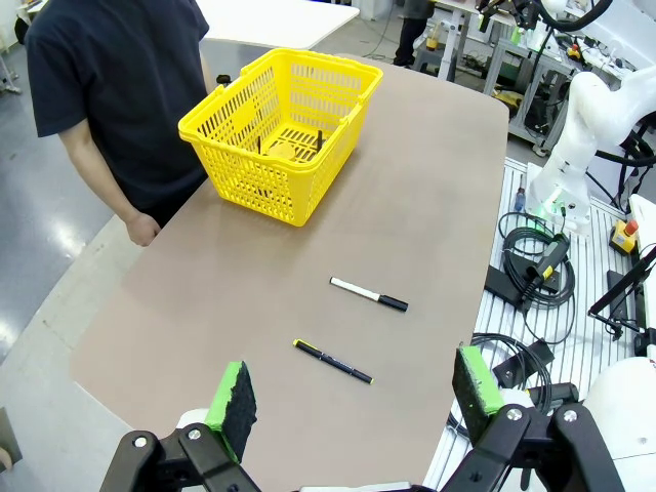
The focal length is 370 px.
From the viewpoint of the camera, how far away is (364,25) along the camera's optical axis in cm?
351.5

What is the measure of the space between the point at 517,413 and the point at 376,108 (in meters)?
0.947

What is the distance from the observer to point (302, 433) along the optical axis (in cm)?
47.9

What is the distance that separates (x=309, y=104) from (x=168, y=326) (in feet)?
1.850

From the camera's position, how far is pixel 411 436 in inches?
18.89

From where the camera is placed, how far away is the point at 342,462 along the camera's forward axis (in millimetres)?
456

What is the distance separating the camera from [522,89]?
94.87 inches

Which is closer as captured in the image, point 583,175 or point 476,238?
point 476,238

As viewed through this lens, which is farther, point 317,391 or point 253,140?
point 253,140

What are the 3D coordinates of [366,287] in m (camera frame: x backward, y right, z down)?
(-0.621, 0.067, 0.065)

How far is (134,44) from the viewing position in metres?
0.564

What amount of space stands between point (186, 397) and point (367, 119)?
748 mm

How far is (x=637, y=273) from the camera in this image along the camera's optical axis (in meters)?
0.541

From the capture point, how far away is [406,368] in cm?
54.1

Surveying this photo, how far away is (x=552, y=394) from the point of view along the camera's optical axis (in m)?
0.614

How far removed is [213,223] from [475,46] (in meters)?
3.691

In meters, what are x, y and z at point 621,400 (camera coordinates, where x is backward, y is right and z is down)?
(-0.322, 0.361, 0.185)

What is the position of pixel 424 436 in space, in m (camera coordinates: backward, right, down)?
(-0.481, 0.143, 0.272)

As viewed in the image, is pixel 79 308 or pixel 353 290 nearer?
pixel 353 290

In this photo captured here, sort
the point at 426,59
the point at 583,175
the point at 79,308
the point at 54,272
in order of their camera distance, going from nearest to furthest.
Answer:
the point at 583,175 → the point at 79,308 → the point at 54,272 → the point at 426,59

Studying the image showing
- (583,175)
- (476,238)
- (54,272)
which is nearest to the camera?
(476,238)

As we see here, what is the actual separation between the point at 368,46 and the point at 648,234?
305.8 cm

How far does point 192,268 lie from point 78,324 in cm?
129.7
